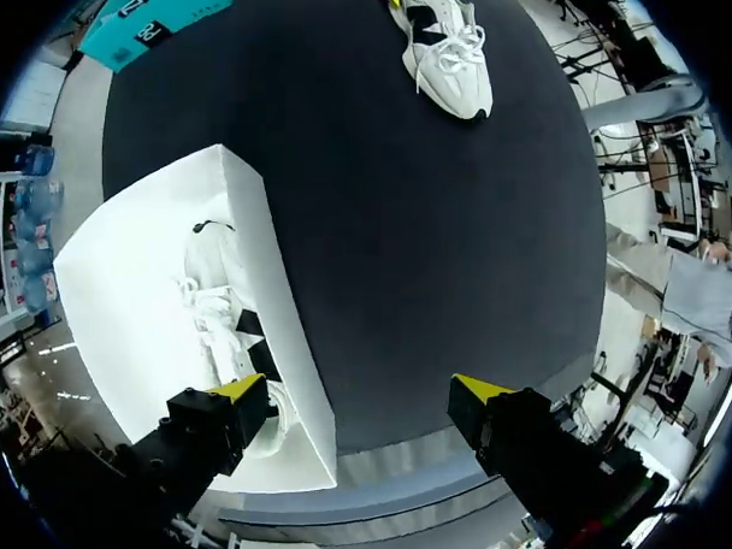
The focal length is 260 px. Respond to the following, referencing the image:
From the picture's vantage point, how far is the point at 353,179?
308 millimetres

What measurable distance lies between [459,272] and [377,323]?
0.453ft

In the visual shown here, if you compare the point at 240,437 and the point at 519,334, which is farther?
the point at 519,334

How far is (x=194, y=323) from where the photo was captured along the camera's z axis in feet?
0.741

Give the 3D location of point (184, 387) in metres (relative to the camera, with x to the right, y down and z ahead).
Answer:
(-0.310, 0.191, 0.323)

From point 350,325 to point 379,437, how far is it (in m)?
0.233

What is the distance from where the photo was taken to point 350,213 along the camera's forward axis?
0.316 m

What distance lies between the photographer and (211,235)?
0.246m

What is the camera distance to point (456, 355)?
37.8cm

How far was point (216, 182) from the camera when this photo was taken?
0.228 meters

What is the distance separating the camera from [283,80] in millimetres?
266

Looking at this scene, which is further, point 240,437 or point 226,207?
point 226,207

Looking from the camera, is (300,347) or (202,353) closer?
(202,353)

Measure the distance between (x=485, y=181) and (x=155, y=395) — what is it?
0.643 meters

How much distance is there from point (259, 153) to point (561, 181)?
1.666 feet

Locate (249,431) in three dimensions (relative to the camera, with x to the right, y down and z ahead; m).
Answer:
(-0.046, 0.062, 0.079)

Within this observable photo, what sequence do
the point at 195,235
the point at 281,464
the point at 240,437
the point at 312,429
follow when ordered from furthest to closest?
1. the point at 281,464
2. the point at 195,235
3. the point at 312,429
4. the point at 240,437

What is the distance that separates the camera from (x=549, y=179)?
1.129ft

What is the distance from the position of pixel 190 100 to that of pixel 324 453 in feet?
1.691

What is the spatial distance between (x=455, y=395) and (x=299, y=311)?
26.9 cm

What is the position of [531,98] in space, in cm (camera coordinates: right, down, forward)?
(30.9, -33.1, 31.0)

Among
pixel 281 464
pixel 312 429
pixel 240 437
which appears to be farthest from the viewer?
pixel 281 464

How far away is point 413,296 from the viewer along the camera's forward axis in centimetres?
34.7
